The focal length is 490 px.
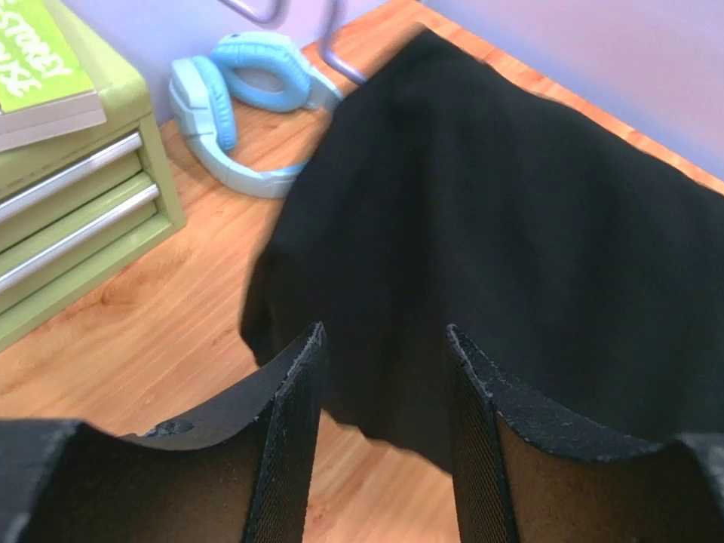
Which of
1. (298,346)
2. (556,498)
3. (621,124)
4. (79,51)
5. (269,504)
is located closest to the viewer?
(556,498)

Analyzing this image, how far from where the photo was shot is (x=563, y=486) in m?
0.046

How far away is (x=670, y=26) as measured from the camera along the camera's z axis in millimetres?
617

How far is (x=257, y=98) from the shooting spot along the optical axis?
24.31 inches

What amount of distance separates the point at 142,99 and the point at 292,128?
26.0cm

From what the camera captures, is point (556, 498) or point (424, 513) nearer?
point (556, 498)

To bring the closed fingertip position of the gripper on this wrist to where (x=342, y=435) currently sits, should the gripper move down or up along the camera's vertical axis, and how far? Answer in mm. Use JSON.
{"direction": "down", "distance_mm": 123}

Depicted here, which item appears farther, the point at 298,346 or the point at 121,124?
the point at 121,124

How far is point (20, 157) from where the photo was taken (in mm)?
333

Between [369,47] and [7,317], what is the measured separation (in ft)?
1.907

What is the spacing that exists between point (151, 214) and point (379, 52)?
0.432 m

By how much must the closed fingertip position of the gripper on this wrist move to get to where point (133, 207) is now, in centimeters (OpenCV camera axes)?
(-21.3, -7.8, 30.3)

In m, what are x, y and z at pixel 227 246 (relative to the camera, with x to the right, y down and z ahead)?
(-0.141, -0.026, 0.522)

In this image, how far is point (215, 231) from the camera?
0.530m

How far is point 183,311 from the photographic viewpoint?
47.6 centimetres

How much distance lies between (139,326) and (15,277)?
105 millimetres

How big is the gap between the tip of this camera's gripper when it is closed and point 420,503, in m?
0.313

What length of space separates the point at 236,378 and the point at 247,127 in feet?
1.072

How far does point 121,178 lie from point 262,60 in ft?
0.751

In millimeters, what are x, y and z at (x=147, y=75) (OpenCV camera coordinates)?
(-237, -217, 553)

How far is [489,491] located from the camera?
0.079m

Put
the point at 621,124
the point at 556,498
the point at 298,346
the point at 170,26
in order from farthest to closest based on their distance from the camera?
1. the point at 621,124
2. the point at 170,26
3. the point at 298,346
4. the point at 556,498

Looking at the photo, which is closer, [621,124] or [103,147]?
[103,147]

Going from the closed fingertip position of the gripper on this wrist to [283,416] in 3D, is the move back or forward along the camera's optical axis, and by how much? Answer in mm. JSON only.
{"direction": "back", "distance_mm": 61}

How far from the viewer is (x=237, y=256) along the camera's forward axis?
0.516m

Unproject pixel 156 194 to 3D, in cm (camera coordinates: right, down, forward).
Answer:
(-19.2, -7.2, 46.9)

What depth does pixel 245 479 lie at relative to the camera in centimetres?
6.3
